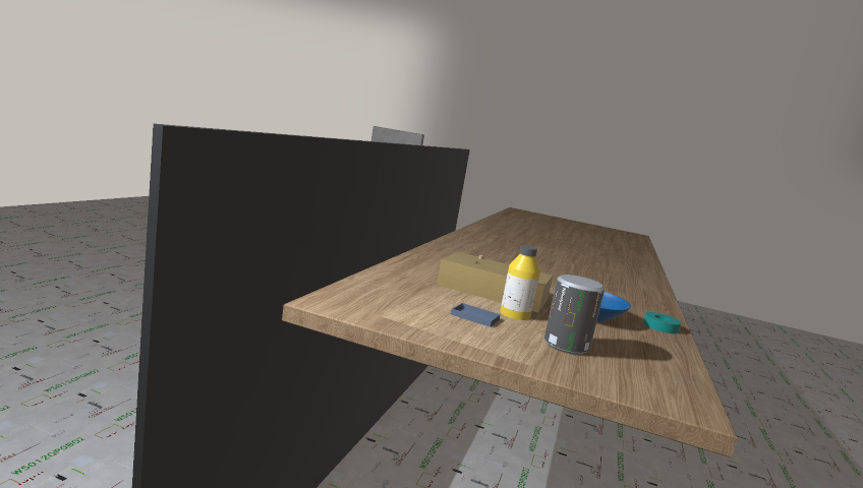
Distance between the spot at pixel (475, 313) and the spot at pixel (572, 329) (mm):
182 mm
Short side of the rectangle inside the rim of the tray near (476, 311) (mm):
44 mm
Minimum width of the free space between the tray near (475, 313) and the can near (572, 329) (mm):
86 mm
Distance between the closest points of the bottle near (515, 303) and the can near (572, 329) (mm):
72 mm
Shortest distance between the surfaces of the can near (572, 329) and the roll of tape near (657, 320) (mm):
233 mm
